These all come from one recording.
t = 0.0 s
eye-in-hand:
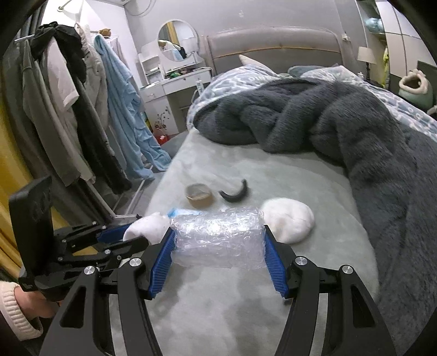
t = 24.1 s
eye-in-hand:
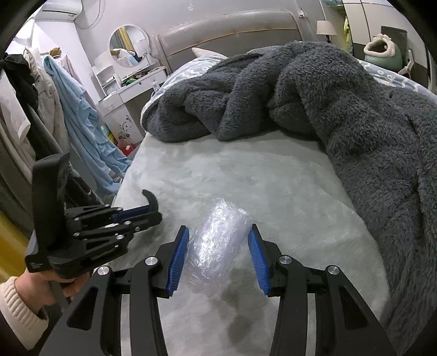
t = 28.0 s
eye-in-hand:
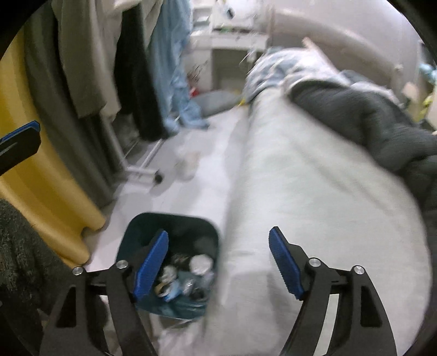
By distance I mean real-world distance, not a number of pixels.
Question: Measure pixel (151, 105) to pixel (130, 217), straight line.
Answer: Just about 51 centimeters.

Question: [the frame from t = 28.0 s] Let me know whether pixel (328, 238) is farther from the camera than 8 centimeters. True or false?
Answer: True.

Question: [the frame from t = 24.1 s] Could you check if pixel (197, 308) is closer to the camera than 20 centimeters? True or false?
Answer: True.

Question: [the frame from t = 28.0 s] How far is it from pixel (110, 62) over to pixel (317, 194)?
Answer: About 60 centimeters apart.

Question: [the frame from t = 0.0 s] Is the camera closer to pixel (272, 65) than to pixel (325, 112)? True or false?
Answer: False.

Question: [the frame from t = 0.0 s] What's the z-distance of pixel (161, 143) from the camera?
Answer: Maybe 161 centimeters.

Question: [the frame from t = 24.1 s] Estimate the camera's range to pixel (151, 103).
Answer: That's 41 centimeters.

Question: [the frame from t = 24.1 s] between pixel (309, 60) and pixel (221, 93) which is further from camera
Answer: Pixel (221, 93) lies farther out.

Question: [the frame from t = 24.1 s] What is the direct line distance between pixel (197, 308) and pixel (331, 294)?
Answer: Best guess: 13 centimeters.

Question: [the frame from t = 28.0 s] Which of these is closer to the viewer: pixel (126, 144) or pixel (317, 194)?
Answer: pixel (317, 194)

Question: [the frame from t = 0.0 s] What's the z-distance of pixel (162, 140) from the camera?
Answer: Somewhere near 164 centimeters.

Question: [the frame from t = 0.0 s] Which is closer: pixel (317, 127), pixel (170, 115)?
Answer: That would be pixel (317, 127).

